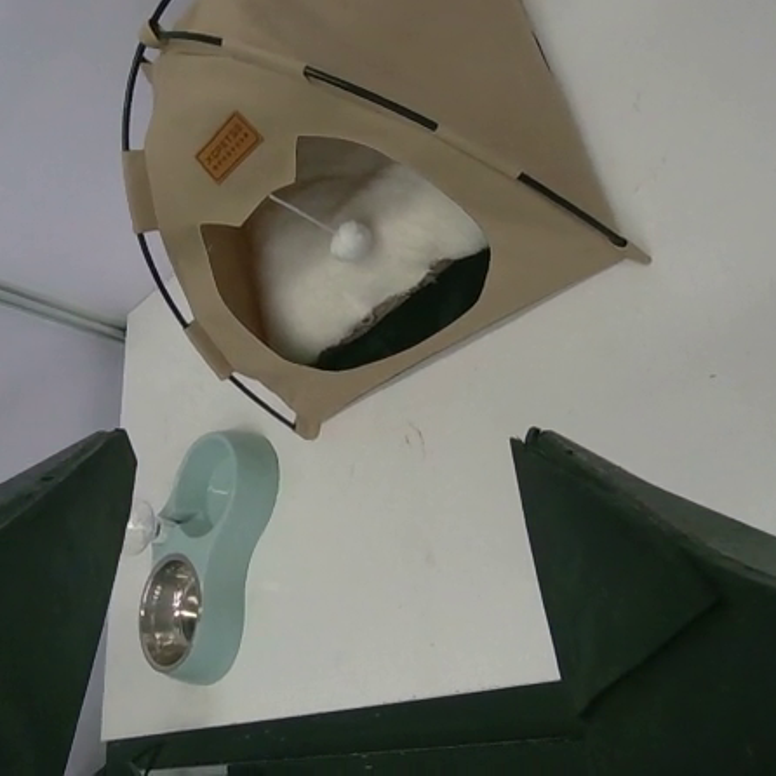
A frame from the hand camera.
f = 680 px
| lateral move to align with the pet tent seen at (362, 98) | right 2.5 centimetres |
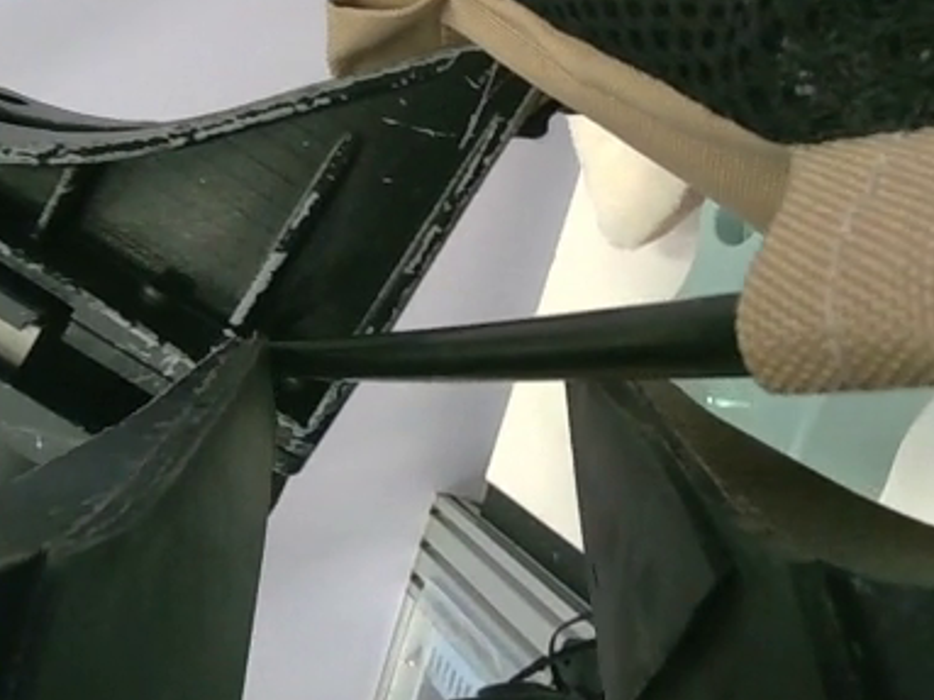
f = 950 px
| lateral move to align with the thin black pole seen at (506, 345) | right 0.9 centimetres |
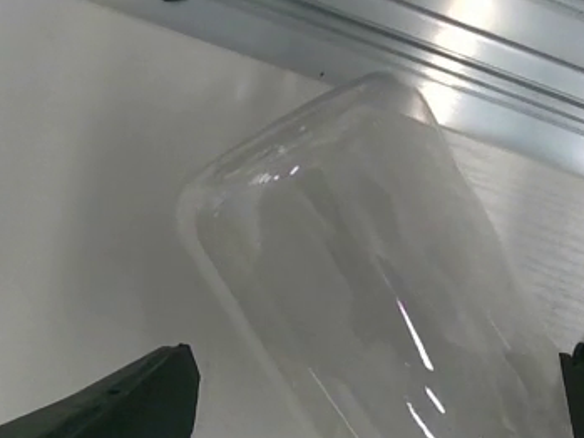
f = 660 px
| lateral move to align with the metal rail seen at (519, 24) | right 4.1 centimetres |
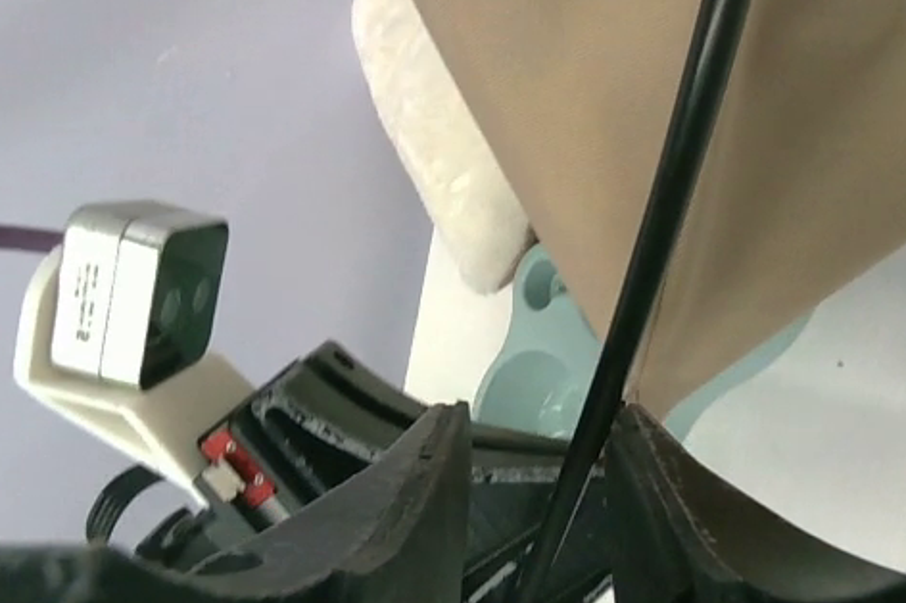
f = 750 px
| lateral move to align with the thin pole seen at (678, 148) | right 2.5 centimetres |
